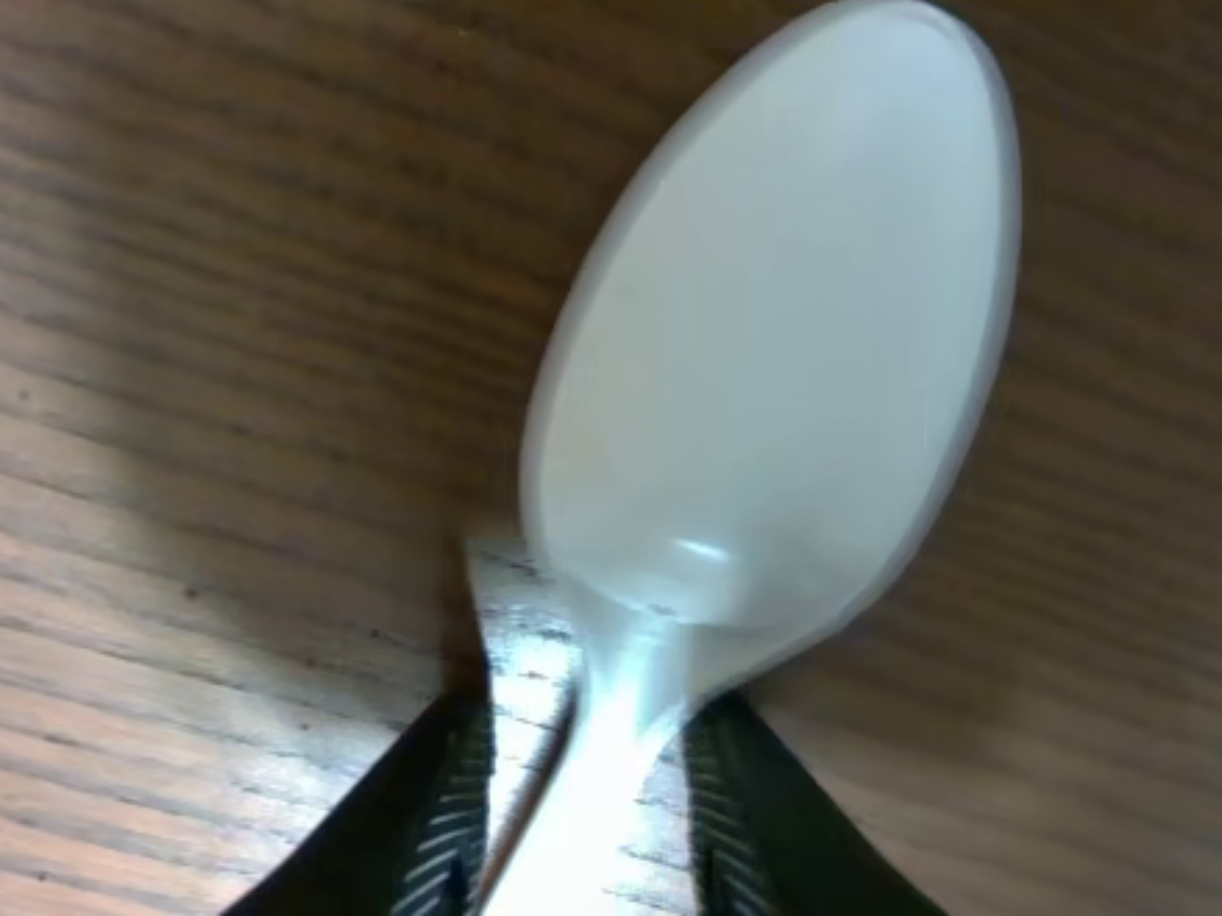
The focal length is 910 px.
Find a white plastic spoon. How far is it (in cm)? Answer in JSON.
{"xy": [778, 341], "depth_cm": 8.0}
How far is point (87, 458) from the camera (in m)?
0.08
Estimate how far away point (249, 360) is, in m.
0.08
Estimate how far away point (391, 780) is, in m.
0.07
